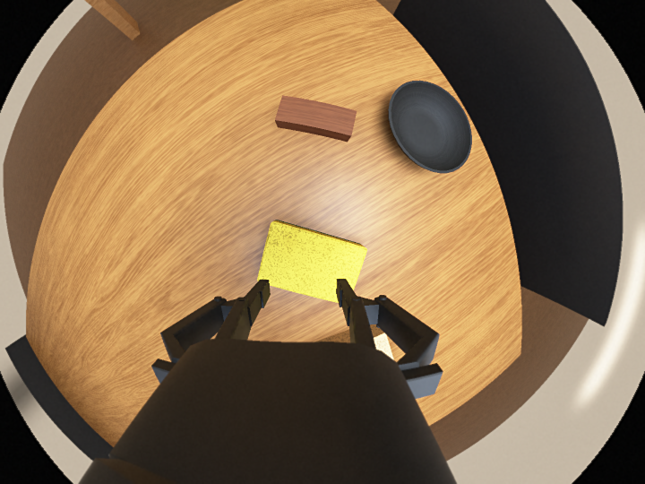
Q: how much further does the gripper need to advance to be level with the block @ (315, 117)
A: Approx. 6 cm
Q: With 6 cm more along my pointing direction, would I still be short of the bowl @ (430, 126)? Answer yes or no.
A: Yes
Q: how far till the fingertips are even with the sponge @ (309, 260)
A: Approx. 6 cm
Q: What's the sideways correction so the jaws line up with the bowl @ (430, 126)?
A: Right by 15 cm
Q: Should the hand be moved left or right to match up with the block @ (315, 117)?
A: Right
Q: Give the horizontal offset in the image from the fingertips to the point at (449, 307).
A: Right by 20 cm
